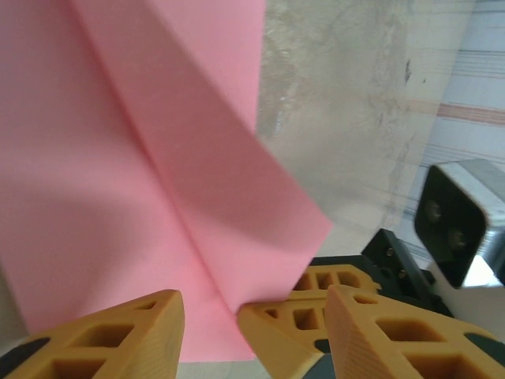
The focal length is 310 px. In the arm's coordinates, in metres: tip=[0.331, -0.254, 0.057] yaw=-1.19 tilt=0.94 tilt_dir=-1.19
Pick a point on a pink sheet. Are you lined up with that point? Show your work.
Pink sheet: at (104, 229)
Going straight down, the gripper lands at: (163, 250)
Offset right in the picture: about -0.019 m
Offset up in the picture: about 0.020 m
Picture right, in the arm's axes = (cos(yaw), sin(yaw)) = (cos(-1.19), sin(-1.19)) = (0.372, -0.928)
Picture up, in the arm's axes = (-sin(yaw), cos(yaw)) = (0.928, 0.372)
Move = offset right * picture right + offset up * picture up = -0.019 * (0.372, -0.928) + 0.020 * (0.928, 0.372) = (0.011, 0.025) m
New position = tip + move = (0.331, -0.254) + (0.011, 0.025) = (0.342, -0.229) m
Distance to move = sqrt(0.011^2 + 0.025^2) = 0.027 m
Lined up (within 0.02 m)? 0.027 >= 0.02, so no
